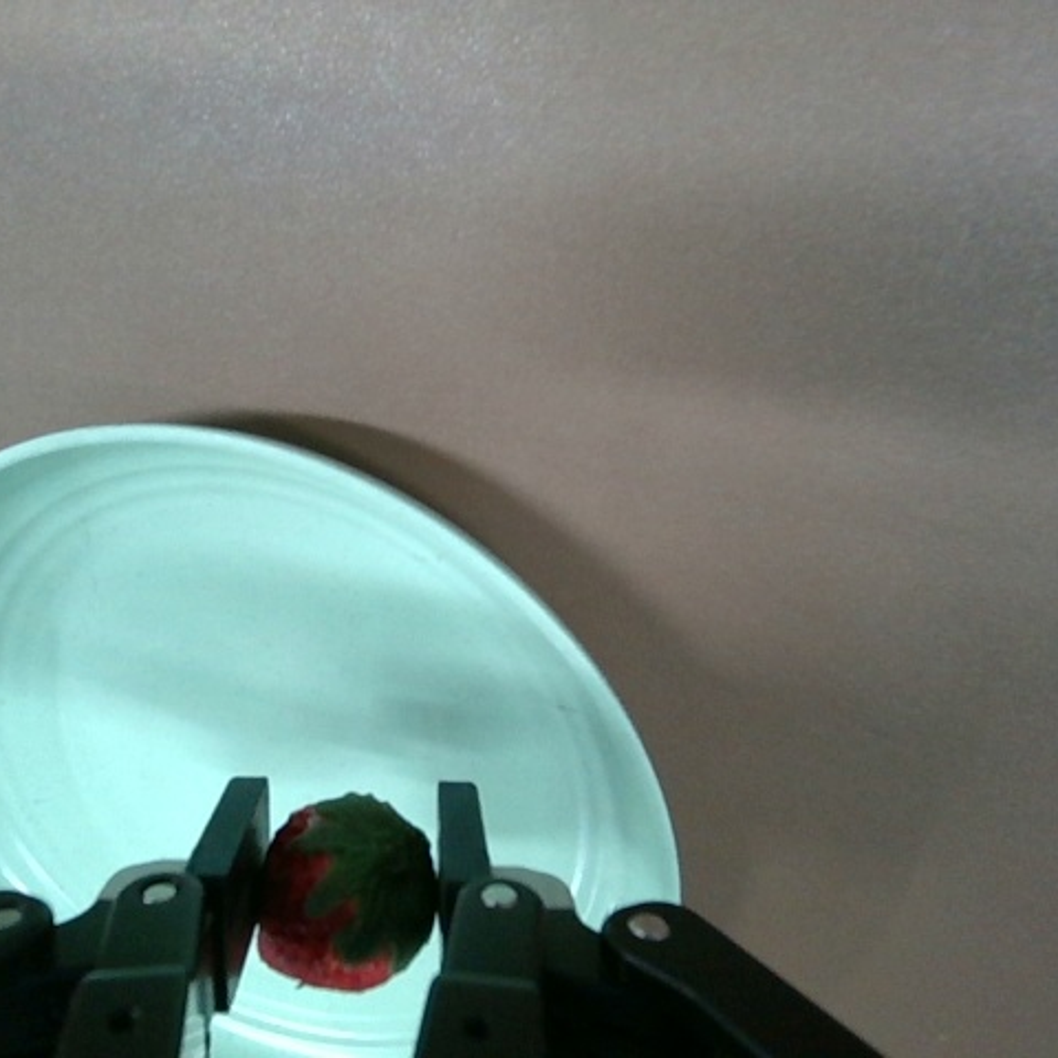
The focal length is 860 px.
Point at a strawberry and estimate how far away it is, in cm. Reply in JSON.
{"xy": [342, 893], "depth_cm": 13.4}
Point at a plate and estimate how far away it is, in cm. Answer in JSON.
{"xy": [91, 664], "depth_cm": 21.4}
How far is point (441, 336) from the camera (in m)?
0.16
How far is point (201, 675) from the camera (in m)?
0.20
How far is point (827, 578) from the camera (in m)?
0.16
